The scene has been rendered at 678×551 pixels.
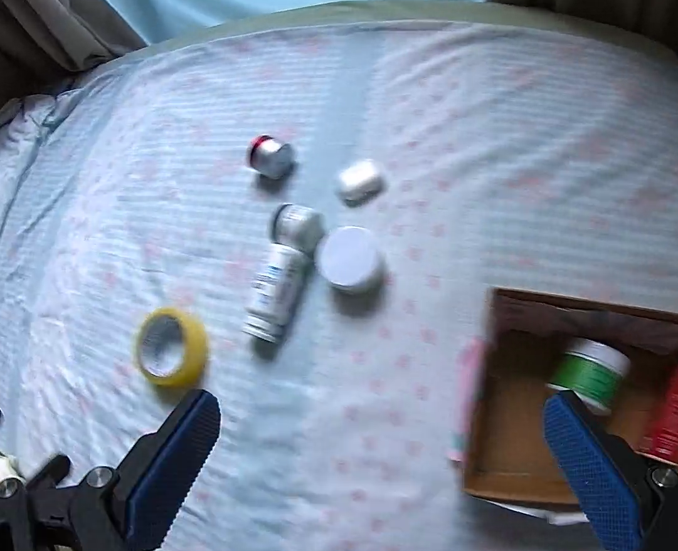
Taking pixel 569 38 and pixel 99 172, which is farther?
pixel 99 172

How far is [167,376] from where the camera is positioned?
418 millimetres

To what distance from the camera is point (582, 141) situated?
16.32 inches

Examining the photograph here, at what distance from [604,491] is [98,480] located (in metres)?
0.116

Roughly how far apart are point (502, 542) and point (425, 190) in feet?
1.353

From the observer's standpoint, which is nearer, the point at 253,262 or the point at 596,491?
the point at 596,491

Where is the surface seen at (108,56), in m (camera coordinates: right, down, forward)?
(-0.725, -0.666, 0.877)

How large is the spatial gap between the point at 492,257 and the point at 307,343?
0.230 meters

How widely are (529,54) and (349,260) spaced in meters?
0.449

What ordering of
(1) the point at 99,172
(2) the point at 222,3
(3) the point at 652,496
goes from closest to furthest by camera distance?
(3) the point at 652,496
(1) the point at 99,172
(2) the point at 222,3

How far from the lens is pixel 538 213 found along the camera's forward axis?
15.86 inches

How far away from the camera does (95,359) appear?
1.646 ft

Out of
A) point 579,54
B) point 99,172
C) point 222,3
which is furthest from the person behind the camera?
point 222,3

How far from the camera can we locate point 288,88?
573mm

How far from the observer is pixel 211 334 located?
1.525 ft

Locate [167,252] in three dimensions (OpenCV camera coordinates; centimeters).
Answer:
(-25.3, -3.5, 52.7)

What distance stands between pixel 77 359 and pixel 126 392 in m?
0.138

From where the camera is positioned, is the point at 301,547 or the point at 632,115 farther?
the point at 632,115

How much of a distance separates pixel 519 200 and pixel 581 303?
0.586 ft

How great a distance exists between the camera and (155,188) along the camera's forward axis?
577mm

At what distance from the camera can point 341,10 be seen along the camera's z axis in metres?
0.621

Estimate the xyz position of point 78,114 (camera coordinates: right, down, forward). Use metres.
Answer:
(-0.693, -0.419, 0.771)

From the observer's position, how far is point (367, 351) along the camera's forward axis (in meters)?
0.410
